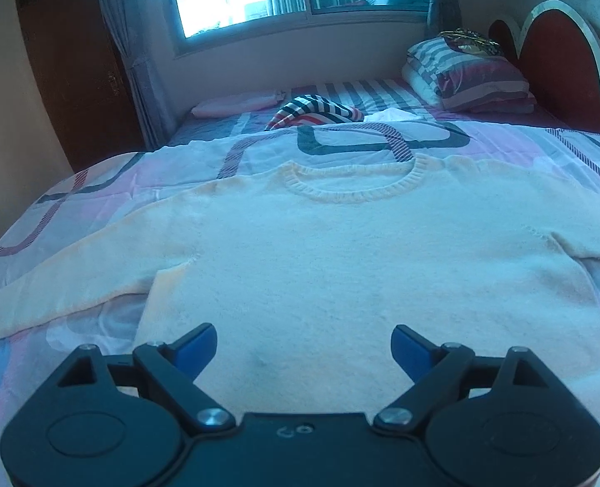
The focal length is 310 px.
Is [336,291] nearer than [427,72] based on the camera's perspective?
Yes

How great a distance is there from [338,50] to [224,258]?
5.873 feet

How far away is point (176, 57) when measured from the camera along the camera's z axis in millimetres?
1574

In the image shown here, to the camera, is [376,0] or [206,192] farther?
[376,0]

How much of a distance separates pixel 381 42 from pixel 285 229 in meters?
1.806

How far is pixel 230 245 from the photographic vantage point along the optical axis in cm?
27.2

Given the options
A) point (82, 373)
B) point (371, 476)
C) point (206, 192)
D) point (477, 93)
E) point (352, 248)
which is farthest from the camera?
point (477, 93)

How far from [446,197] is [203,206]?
0.845 feet

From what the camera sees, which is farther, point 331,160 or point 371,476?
point 331,160

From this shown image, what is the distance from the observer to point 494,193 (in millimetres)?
280

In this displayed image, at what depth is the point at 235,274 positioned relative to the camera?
0.800ft

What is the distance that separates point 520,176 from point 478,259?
170 millimetres

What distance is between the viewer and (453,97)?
111.9 centimetres

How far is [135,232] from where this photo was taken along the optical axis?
321 mm

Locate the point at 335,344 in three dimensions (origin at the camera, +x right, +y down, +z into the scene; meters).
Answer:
(0.022, 0.064, 0.187)

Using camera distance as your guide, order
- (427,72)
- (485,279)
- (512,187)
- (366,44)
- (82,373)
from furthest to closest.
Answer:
(366,44) → (427,72) → (512,187) → (485,279) → (82,373)

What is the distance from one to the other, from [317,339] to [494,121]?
1297 mm

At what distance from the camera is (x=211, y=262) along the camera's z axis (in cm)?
25.7

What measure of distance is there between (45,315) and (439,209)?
41.6 centimetres

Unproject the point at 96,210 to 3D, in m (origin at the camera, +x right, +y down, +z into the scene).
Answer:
(-0.300, -0.051, 0.384)

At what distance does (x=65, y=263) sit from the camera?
29.8 centimetres

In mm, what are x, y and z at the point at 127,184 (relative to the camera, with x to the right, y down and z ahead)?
(-271, -94, 427)

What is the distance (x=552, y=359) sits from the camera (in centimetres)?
14.3
